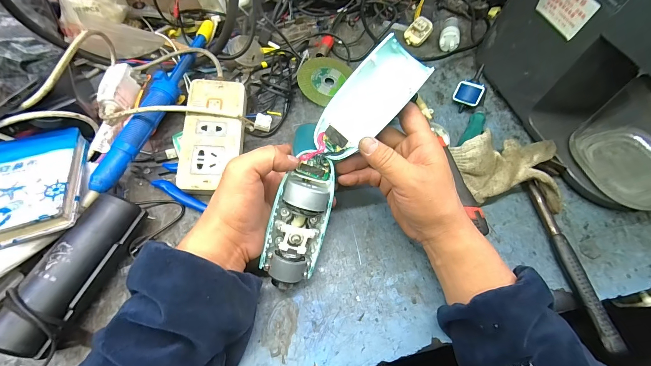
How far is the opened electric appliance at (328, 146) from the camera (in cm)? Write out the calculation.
Edges: (399, 42), (263, 271)
Real size ≈ 27.5 cm
Size in pixels = √((399 − 263)² + (271 − 42)²) = 266 px
Focal length ≈ 290 px
Distance = focal length × real size ÷ size in pixels = 290 × 27.5 ÷ 266 = 30.0 cm
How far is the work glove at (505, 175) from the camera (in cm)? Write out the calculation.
Edges: (449, 147), (561, 210)
Real size ≈ 17.2 cm
Size in pixels = √((561 − 449)² + (210 − 147)²) = 129 px
Distance = focal length × real size ÷ size in pixels = 290 × 17.2 ÷ 129 = 38.7 cm
